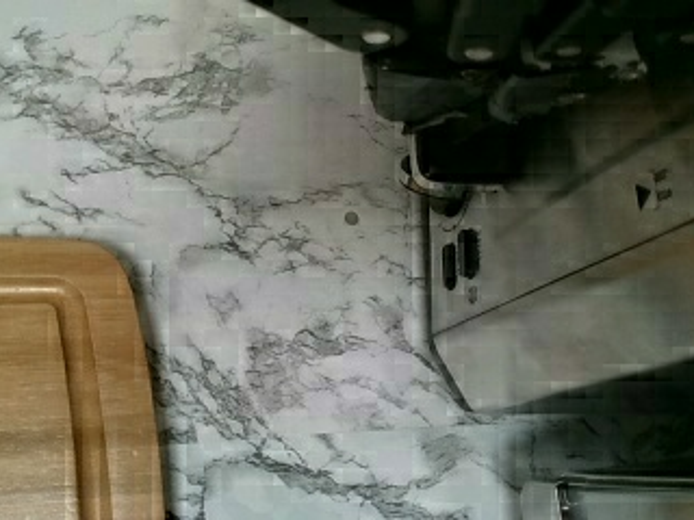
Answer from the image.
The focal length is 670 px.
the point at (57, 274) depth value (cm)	23
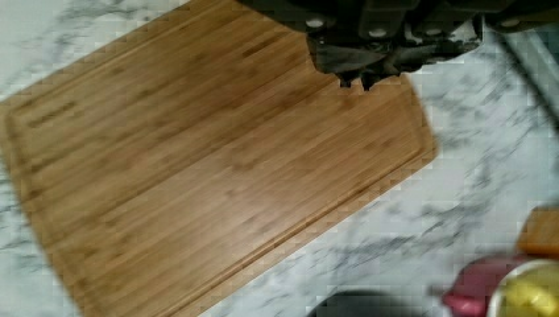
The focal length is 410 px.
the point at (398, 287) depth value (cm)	45
